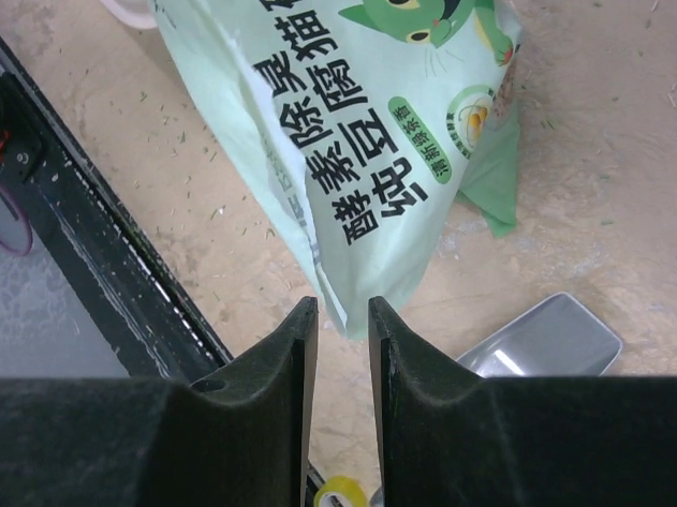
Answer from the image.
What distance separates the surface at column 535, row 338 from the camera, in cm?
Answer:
30.5 cm.
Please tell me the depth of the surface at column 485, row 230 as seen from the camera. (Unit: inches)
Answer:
That's 13.0 in.
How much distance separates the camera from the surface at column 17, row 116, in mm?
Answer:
I'd estimate 542 mm.
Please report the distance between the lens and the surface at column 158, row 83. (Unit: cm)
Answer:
45.6 cm.
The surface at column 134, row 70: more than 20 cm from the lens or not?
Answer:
yep
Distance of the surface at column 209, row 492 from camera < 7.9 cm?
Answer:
yep
